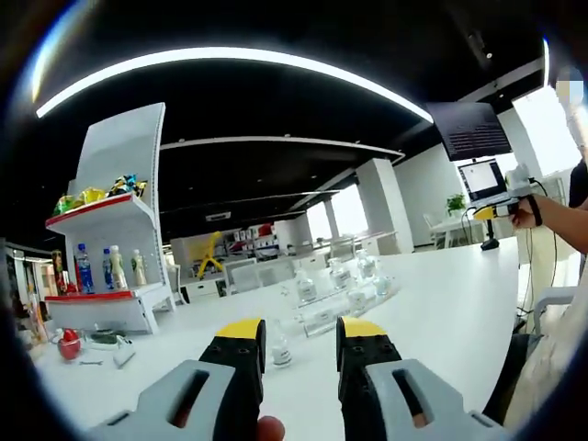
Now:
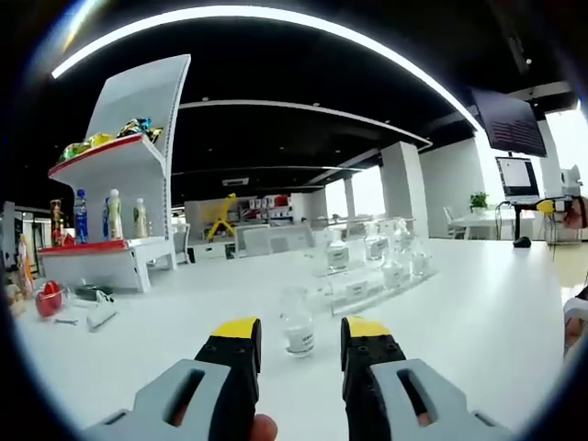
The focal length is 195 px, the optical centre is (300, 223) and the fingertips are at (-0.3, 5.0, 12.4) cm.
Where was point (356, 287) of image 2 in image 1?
[322, 314]
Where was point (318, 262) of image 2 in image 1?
[291, 297]
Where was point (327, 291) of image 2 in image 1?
[300, 319]
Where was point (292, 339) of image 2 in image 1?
[274, 354]
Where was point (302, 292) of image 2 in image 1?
[277, 322]
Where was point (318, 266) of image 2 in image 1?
[292, 301]
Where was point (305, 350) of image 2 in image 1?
[285, 362]
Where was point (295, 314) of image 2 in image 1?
[274, 338]
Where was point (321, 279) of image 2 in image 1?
[294, 311]
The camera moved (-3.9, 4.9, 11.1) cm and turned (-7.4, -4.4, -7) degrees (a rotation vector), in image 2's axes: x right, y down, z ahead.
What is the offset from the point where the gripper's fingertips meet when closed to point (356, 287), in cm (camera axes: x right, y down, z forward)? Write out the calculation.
Same point in image 1: (322, 314)
Lens distortion: too large to triangulate
Estimated depth ~ 33.6 cm
Right of the camera ~ 10.3 cm
Down from the camera ~ 11.7 cm
Offset = (right, down, depth) - fingertips = (10.3, 11.7, 33.6) - (-0.3, 5.0, 12.4) = (10.6, 6.7, 21.2) cm
Between the fingers? no
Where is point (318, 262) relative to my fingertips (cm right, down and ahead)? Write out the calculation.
Same point in image 1: (291, 297)
Lens distortion: too large to triangulate
Estimated depth ~ 38.1 cm
Right of the camera = (x - centre x) * depth / focal length = (318 - 300) * 38.1 / 195 = 3.5 cm
Down from the camera = (y - centre y) * depth / focal length = (262 - 223) * 38.1 / 195 = 7.6 cm
Offset = (right, down, depth) - fingertips = (3.5, 7.6, 38.1) - (-0.3, 5.0, 12.4) = (3.8, 2.6, 25.7) cm
Between the fingers? no
